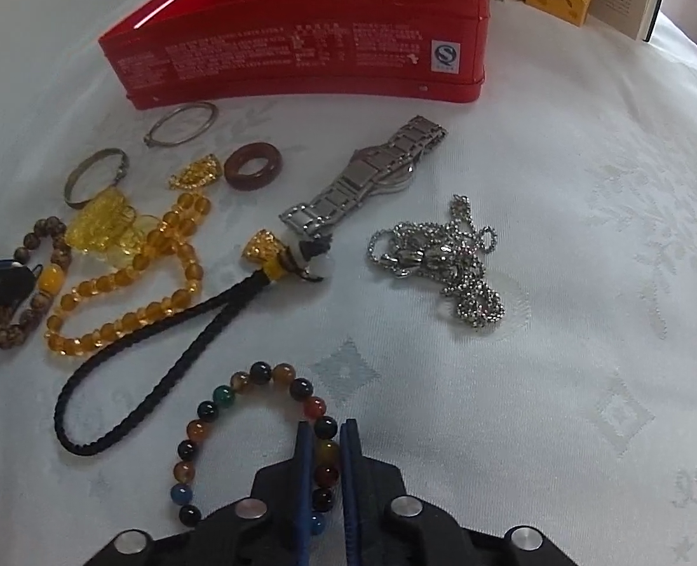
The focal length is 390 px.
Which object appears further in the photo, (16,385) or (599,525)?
(16,385)

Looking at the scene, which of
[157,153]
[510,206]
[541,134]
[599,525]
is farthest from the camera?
[157,153]

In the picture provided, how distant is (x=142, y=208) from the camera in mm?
184

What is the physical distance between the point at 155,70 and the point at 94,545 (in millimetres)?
269

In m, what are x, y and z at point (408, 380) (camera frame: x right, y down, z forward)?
(0.020, 0.032, 0.126)

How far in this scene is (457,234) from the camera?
150mm

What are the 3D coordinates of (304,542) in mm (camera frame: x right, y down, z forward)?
(-9, 52, 66)

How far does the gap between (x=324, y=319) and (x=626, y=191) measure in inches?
6.60

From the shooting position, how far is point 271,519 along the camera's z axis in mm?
71

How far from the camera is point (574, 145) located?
0.179m

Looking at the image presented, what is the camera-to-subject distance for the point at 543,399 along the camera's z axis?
4.61 inches

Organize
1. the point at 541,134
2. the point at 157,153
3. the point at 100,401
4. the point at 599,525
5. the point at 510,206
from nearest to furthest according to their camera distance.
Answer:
the point at 599,525 → the point at 100,401 → the point at 510,206 → the point at 541,134 → the point at 157,153

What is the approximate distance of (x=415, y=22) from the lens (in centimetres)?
16.4

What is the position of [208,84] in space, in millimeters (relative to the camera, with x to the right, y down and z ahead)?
(-87, -132, 219)

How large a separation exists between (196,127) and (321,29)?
96mm

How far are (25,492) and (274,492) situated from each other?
13.7 cm

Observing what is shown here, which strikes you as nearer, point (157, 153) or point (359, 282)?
point (359, 282)

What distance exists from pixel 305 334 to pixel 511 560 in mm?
101

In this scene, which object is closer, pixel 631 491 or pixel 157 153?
pixel 631 491

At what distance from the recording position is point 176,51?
19.6 centimetres

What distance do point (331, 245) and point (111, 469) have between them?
12.6 cm

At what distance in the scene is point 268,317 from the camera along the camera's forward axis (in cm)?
14.3

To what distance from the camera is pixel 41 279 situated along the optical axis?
0.161 metres
